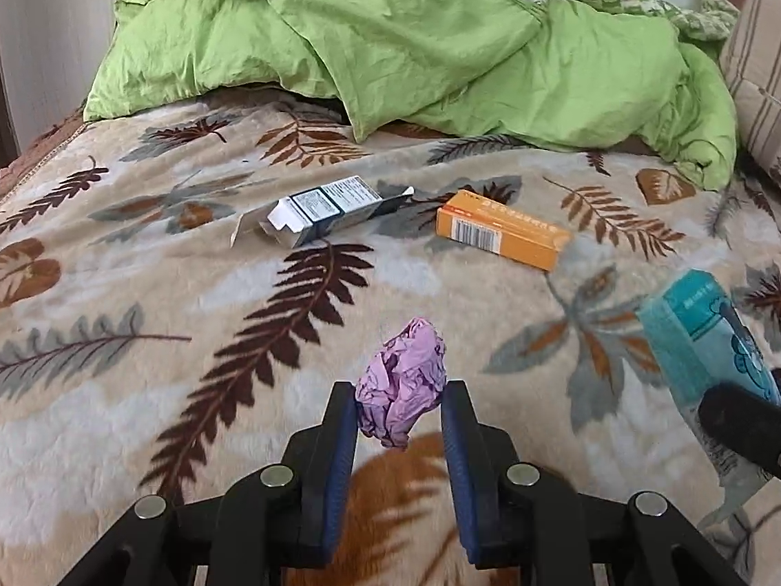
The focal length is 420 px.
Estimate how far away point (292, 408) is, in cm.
20.5
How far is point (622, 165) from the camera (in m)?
0.54
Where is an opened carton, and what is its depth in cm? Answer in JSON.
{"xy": [326, 219], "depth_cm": 29.9}
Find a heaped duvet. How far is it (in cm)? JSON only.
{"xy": [402, 33], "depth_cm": 43.9}
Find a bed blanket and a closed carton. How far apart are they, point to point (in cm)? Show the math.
Bed blanket: pixel (58, 446), depth ≈ 15.5 cm
Closed carton: pixel (502, 237), depth ≈ 31.8 cm
Difference across the image ≈ 28.4 cm
Depth difference = 31.8 - 15.5 = 16.3 cm
Distance = √(difference across the image² + depth difference²) = √(28.4² + 16.3²) = 32.7 cm
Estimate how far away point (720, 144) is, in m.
0.50
